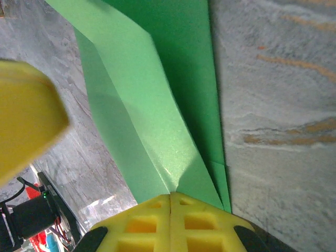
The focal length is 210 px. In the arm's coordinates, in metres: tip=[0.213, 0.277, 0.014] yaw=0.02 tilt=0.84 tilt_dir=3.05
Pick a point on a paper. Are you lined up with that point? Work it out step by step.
Paper: at (152, 105)
Spot straight below the gripper: (175, 201)
Error right in the picture ≈ -0.005 m
Error up in the picture ≈ 0.046 m
Picture right, in the arm's axes = (cos(yaw), sin(yaw)) = (cos(0.02), sin(0.02)) = (1.000, 0.020)
Picture up, in the arm's axes = (-sin(yaw), cos(yaw)) = (-0.020, 1.000)
Move = error right × picture right + error up × picture up = -0.005 × (1.000, 0.020) + 0.046 × (-0.020, 1.000) = (-0.006, 0.046) m
Goal = tip + move = (0.213, 0.277) + (-0.006, 0.046) = (0.207, 0.323) m
Length of the move = √((-0.006)² + 0.046²) = 0.046 m
Lined up (within 0.02 m)? 0.046 ≥ 0.02, so no
